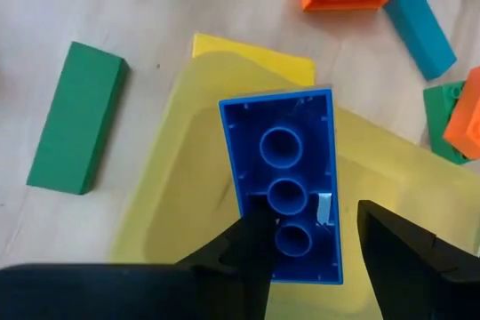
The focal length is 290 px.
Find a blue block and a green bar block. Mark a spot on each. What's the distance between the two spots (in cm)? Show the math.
Blue block: pixel (277, 124), depth: about 8.7 cm
Green bar block: pixel (96, 70), depth: about 14.5 cm
Offset across the image: about 10.0 cm
Depth offset = 14.5 - 8.7 = 5.8 cm
Total distance = sqrt(offset across the image^2 + depth offset^2) = sqrt(10.0^2 + 5.8^2) = 11.6 cm
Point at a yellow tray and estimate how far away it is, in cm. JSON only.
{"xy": [392, 173], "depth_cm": 22.5}
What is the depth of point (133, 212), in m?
0.165
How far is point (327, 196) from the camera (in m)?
0.092
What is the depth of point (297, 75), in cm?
18.1
